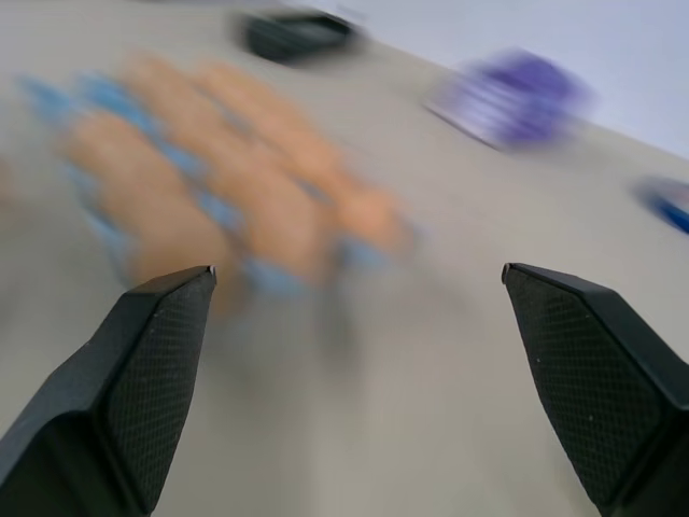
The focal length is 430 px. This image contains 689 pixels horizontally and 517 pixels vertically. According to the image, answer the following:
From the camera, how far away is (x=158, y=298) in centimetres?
7.3

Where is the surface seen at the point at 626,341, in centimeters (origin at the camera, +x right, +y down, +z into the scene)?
(4.3, 1.3, 6.3)

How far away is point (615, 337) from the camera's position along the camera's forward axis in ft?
0.212

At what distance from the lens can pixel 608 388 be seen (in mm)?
65

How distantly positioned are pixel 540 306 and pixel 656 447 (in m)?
0.033

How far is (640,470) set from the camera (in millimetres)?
60

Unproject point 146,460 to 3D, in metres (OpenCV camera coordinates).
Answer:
(-0.030, 0.031, 0.065)

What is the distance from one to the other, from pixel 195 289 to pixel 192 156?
0.155 meters

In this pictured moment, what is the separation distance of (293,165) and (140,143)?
0.079 meters

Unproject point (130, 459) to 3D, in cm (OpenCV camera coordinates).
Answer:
(-3.0, 2.9, 6.1)

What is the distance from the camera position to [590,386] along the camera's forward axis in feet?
0.227

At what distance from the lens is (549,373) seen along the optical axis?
8.1cm

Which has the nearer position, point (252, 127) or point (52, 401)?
point (52, 401)

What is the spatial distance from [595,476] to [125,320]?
0.262 feet

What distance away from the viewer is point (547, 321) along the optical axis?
0.273 feet

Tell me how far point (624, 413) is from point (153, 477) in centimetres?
7.3

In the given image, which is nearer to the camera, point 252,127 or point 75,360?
point 75,360

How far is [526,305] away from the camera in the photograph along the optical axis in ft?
0.302

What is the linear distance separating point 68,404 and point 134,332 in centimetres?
1.3

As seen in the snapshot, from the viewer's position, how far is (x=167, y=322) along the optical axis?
0.239ft
